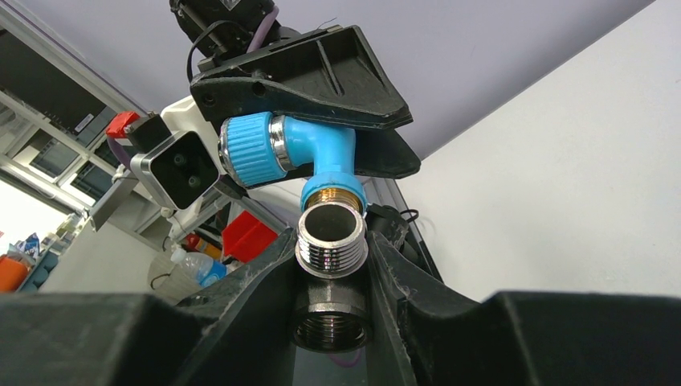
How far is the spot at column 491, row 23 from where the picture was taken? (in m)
About 0.672 m

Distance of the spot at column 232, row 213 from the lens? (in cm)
About 124.4 cm

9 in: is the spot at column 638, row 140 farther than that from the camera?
Yep

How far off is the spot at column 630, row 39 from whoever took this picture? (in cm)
About 61.7 cm

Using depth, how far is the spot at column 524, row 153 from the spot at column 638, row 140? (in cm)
About 15.5 cm

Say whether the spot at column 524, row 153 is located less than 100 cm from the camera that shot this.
Yep

